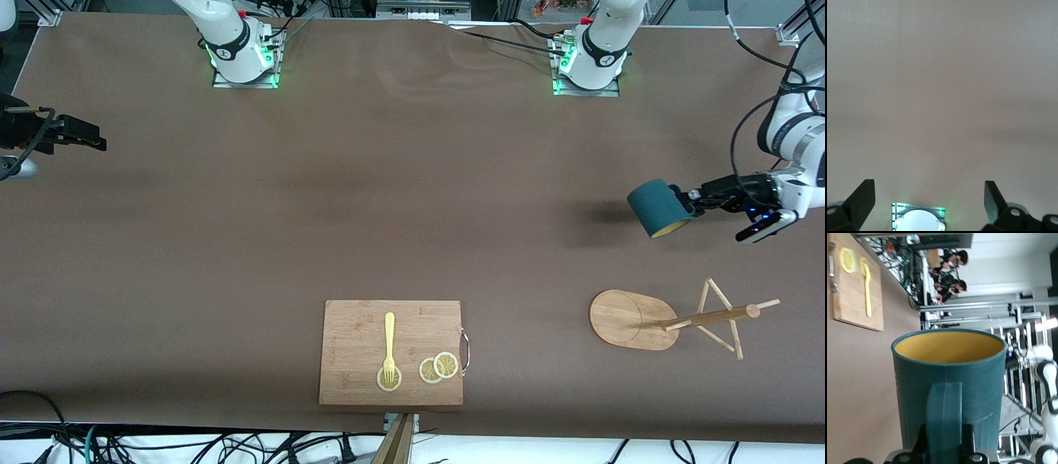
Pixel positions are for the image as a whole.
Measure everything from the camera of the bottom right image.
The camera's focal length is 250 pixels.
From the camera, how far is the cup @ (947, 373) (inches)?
roughly 5.6 inches

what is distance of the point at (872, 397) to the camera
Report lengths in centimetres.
roughly 82.1 centimetres

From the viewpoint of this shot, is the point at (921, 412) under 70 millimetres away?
no

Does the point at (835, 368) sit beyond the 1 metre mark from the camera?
no

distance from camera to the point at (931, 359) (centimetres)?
roughly 20.4 centimetres

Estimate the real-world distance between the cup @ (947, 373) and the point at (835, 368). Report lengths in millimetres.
roughly 509 millimetres

